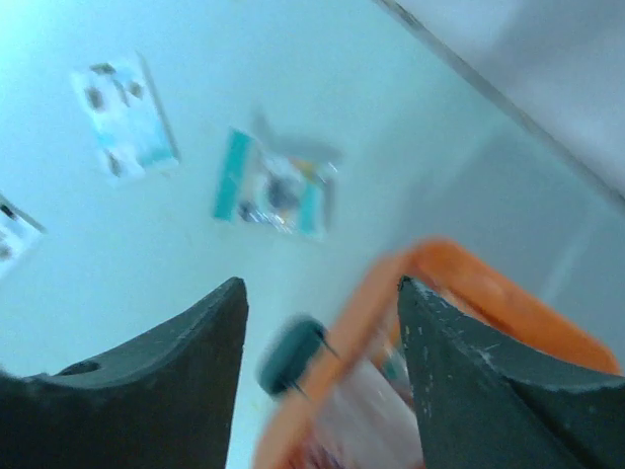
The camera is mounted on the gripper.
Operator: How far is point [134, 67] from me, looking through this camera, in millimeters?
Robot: Roughly 383 millimeters.
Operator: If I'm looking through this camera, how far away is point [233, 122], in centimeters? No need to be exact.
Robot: Roughly 38 centimeters.
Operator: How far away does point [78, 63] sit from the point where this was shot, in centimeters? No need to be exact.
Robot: Roughly 38 centimeters.
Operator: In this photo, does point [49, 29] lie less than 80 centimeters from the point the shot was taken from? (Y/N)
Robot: Y.
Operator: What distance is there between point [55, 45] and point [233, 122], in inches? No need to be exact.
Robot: Roughly 7 inches.
